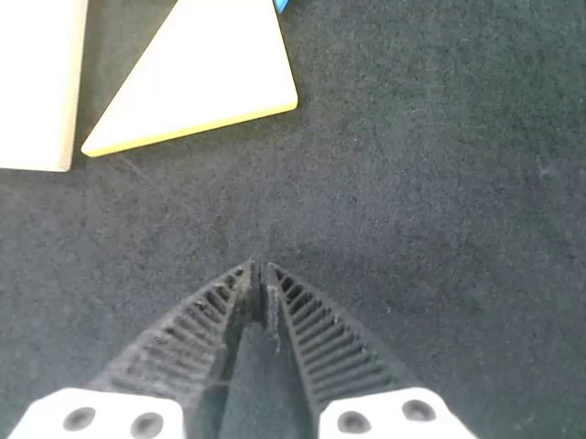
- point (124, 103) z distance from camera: 5.3 inches
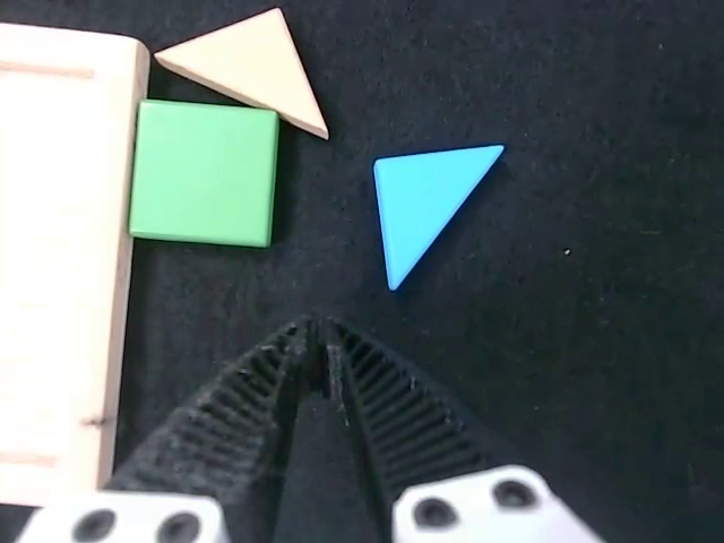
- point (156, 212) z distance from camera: 5.3 inches
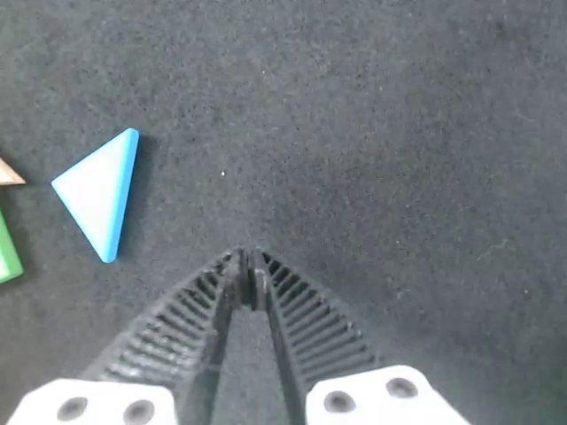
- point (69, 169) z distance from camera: 5.9 inches
